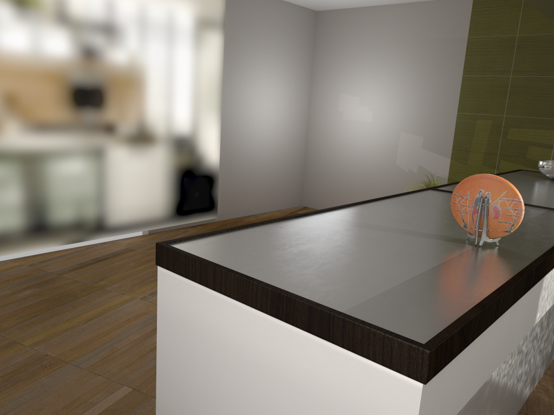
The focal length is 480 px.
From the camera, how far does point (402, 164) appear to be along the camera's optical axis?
6.05m

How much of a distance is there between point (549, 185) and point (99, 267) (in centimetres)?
342

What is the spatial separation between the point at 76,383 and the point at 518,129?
4.80 meters

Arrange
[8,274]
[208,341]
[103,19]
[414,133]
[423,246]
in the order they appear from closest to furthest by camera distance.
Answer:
[208,341], [423,246], [8,274], [103,19], [414,133]

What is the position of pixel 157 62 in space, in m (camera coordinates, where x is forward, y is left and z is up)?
(4.87, 1.21, 1.47)

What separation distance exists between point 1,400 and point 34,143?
2.47m

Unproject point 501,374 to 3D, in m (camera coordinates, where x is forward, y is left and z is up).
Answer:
(2.00, -0.94, -0.70)

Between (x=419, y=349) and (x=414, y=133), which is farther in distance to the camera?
(x=414, y=133)

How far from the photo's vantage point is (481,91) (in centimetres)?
532

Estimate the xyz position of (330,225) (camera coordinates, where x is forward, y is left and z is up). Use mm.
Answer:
(1387, -156, -52)

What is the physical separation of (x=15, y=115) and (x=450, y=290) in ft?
13.2

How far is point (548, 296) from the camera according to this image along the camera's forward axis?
133 cm

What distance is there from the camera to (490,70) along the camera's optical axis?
5.23 metres

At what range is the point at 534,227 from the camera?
1.54 meters

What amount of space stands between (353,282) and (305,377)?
20 cm

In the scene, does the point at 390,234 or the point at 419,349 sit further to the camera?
the point at 390,234

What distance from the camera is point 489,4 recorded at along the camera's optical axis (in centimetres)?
515

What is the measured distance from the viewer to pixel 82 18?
4.22 m

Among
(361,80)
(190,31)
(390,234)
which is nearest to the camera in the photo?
(390,234)

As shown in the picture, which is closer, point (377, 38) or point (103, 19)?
point (103, 19)

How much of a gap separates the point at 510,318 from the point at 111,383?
6.85 ft

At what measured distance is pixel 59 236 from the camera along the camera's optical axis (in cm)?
444

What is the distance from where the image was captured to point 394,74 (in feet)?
19.6
